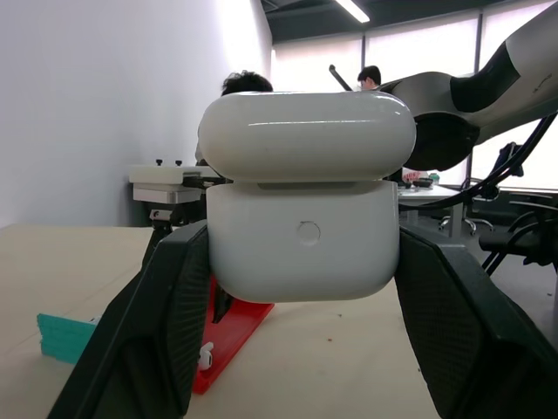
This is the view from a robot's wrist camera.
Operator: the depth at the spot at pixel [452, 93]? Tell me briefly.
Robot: The spot at pixel [452, 93] sits 29 centimeters from the camera.
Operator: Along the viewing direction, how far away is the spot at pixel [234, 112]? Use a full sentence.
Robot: The camera is separated from the spot at pixel [234, 112] by 8 centimeters.
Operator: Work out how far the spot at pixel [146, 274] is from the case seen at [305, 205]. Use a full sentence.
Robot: In the real scene, the spot at pixel [146, 274] and the case seen at [305, 205] are separated by 4 centimeters, point to point.
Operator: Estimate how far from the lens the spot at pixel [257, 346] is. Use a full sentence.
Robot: The distance between the lens and the spot at pixel [257, 346] is 30 centimeters.
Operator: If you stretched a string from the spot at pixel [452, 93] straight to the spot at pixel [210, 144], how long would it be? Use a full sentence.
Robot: The actual distance between the spot at pixel [452, 93] and the spot at pixel [210, 144] is close to 28 centimeters.
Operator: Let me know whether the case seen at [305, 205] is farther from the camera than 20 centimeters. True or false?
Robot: False
